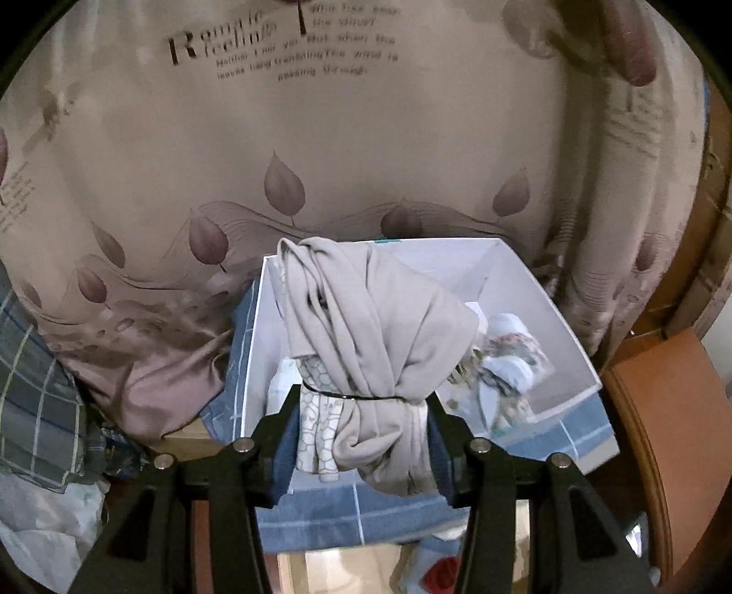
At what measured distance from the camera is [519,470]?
0.211ft

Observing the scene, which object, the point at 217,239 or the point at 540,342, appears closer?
the point at 540,342

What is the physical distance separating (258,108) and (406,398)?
0.965 feet

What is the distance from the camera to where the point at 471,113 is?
0.23 metres

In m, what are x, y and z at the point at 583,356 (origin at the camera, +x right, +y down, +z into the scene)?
(0.209, 0.040, 0.202)

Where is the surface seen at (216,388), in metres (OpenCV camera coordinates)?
(-0.298, 0.151, 0.511)

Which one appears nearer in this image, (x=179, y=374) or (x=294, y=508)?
(x=294, y=508)

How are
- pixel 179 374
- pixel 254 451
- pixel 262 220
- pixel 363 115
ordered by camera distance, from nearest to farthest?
pixel 254 451 → pixel 363 115 → pixel 262 220 → pixel 179 374

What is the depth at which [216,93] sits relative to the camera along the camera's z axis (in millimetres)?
190

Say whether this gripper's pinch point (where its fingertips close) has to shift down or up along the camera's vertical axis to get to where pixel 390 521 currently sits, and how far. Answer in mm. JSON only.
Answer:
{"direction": "down", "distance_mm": 155}

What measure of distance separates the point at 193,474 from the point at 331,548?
213 mm

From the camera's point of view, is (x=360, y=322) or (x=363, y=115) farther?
(x=363, y=115)

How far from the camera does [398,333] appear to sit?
0.09 meters

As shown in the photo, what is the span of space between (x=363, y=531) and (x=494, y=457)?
209mm

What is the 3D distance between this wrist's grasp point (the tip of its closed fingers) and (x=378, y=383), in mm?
45

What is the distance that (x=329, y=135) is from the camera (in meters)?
0.25

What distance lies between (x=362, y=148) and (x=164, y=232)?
0.28 m

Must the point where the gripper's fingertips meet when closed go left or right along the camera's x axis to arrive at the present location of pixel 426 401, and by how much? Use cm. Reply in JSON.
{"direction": "right", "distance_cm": 2.4}

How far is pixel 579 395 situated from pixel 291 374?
0.832 feet

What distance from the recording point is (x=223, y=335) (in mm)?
518

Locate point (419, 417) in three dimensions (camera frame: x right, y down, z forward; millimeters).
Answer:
(20, 36, 92)

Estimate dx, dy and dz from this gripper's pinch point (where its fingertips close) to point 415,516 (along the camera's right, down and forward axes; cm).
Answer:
(5.1, 15.3, 7.9)

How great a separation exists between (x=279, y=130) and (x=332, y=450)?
0.29 metres

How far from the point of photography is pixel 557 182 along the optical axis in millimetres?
292

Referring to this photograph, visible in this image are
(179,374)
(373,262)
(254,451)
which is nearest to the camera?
(254,451)

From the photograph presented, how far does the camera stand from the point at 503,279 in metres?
0.33

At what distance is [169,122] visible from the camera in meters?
0.20
